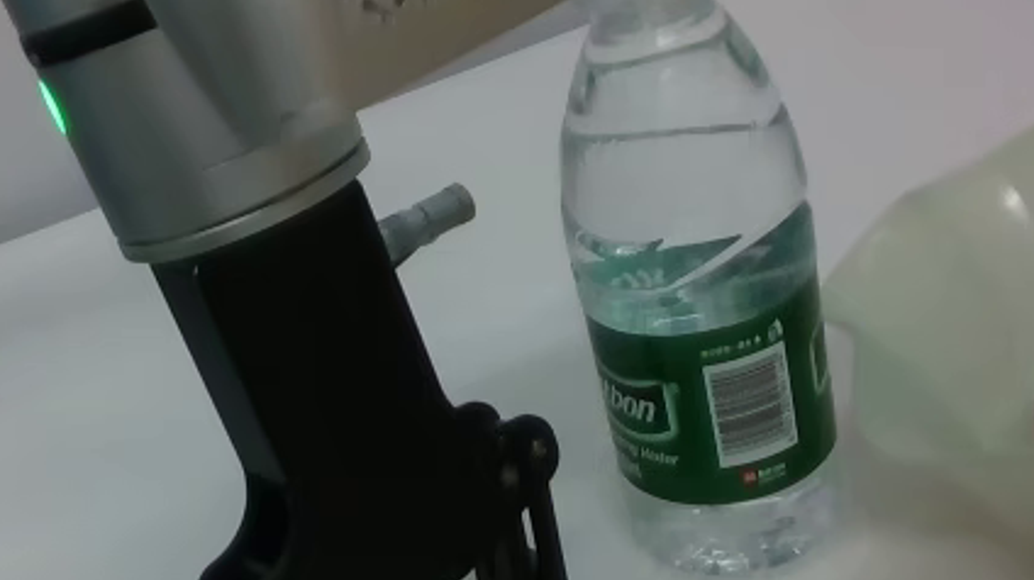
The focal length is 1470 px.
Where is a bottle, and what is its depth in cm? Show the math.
Pixel: (686, 181)
Edges: (568, 252), (810, 219)
Apparent span = √((810 - 568)² + (252 - 219)²) = 244 px
True span ≈ 5.8 cm
Distance from the camera = focal length × true span / apparent span = 1470 × 5.8 / 244 = 34.9 cm
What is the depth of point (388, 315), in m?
0.29
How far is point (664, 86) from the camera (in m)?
0.34
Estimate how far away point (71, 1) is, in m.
0.25
